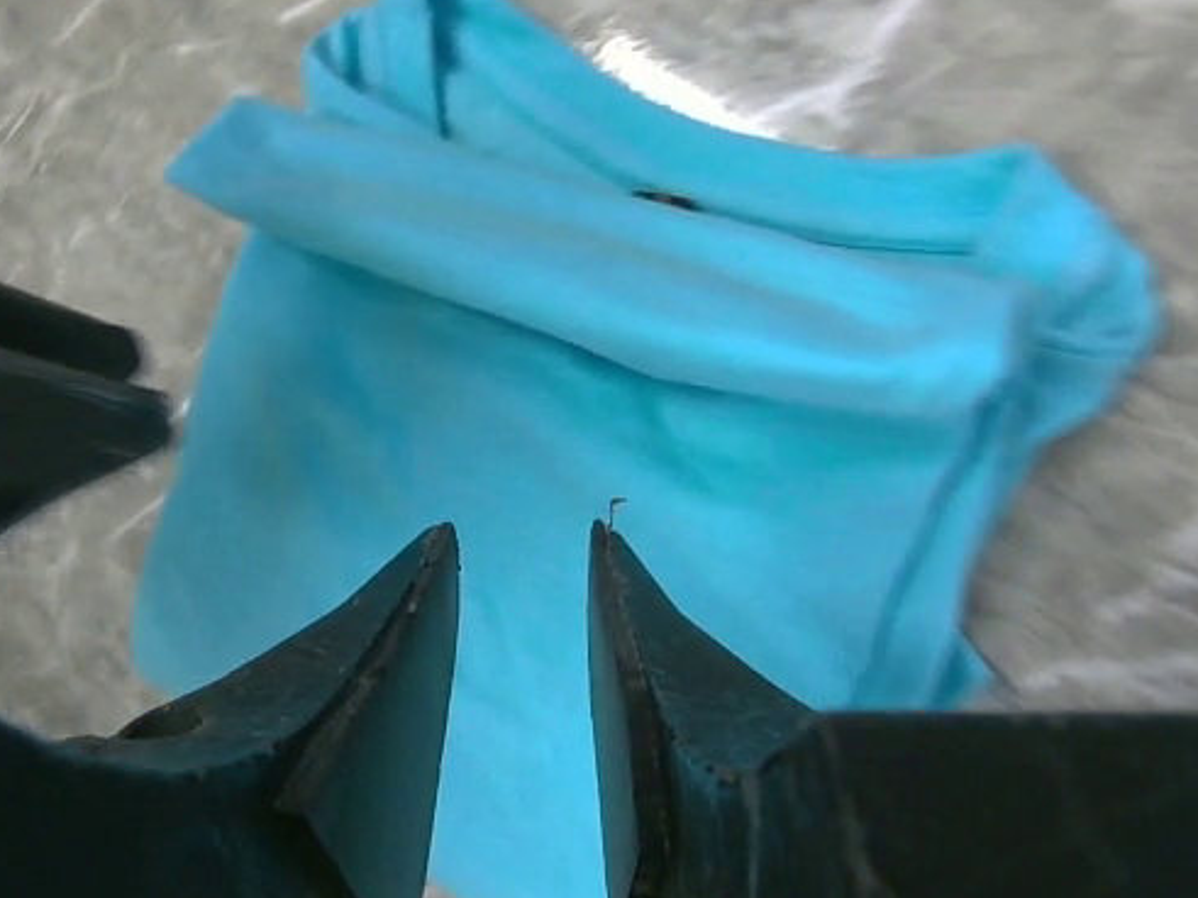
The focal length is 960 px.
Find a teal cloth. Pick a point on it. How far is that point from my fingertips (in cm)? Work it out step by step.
Where the fingertips would meet: at (519, 551), depth ≈ 14.9 cm
Teal cloth: at (818, 369), depth ≈ 18.0 cm
Forward = object depth - fingertip depth = 18.0 - 14.9 = 3.1 cm
Right of the fingertips ≈ 5.5 cm
Down from the fingertips ≈ -3.0 cm
Distance = √(forward² + right² + down²) = √(3.1² + 5.5² + (-3.0)²) = 7.0 cm
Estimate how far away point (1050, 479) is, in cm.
21.3
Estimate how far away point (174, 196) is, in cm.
32.1
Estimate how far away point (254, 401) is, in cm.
26.6
